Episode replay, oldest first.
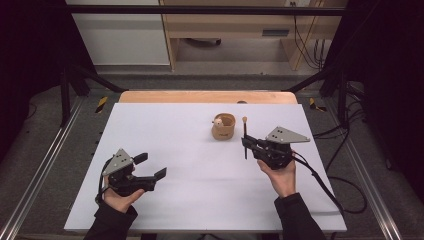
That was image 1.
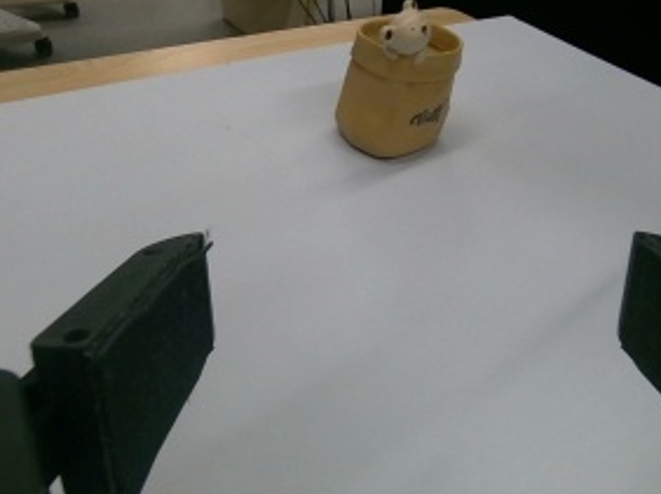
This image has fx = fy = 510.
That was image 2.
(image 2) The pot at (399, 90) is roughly 74 mm across.
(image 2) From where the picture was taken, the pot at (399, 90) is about 332 mm away.
